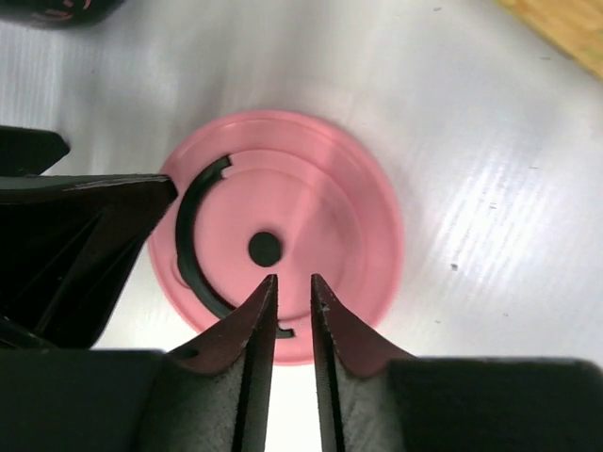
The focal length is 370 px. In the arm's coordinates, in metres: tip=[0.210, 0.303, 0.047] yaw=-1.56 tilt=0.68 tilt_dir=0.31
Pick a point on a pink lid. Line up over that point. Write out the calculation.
Pink lid: at (289, 200)
Spot straight below the gripper: (303, 262)
Error right in the image ≈ -0.007 m
Error up in the image ≈ 0.028 m
Image right, in the arm's axes = (cos(yaw), sin(yaw)) = (cos(-1.56), sin(-1.56)) = (0.011, -1.000)
Image up, in the arm's axes = (-sin(yaw), cos(yaw)) = (1.000, 0.011)
Move = error right · image right + error up · image up = -0.007 · (0.011, -1.000) + 0.028 · (1.000, 0.011) = (0.028, 0.007) m
Goal = tip + move = (0.210, 0.303) + (0.028, 0.007) = (0.238, 0.310) m
Length of the move = √(0.028² + 0.007²) = 0.029 m
Lined up to begin with (within 0.02 m)? 0.029 ≥ 0.02, so no
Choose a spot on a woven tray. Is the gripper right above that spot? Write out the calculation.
Woven tray: at (570, 23)
Spot straight below the gripper: (303, 262)
Error right in the image ≈ 0.089 m
Error up in the image ≈ 0.091 m
Image right, in the arm's axes = (cos(yaw), sin(yaw)) = (cos(-1.56), sin(-1.56)) = (0.011, -1.000)
Image up, in the arm's axes = (-sin(yaw), cos(yaw)) = (1.000, 0.011)
Move = error right · image right + error up · image up = 0.089 · (0.011, -1.000) + 0.091 · (1.000, 0.011) = (0.092, -0.088) m
Goal = tip + move = (0.210, 0.303) + (0.092, -0.088) = (0.302, 0.215) m
Length of the move = √(0.092² + (-0.088)²) = 0.127 m
Lined up (within 0.02 m)? 0.127 ≥ 0.02, so no
